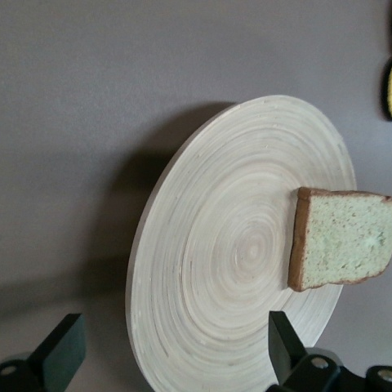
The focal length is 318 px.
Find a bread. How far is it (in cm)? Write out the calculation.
Position in the image: (343, 245)
Endpoints: (340, 284), (349, 191)
Apparent span = √((349 - 340)² + (284 - 191)²) = 93 px
Actual span ≈ 10.9 cm
Distance from the camera = focal length × actual span / apparent span = 318 × 10.9 / 93 = 37.3 cm
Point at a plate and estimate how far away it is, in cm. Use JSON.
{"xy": [212, 269], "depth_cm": 29.3}
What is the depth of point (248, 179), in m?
0.30
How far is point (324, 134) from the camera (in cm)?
32.7
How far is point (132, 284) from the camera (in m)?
0.21
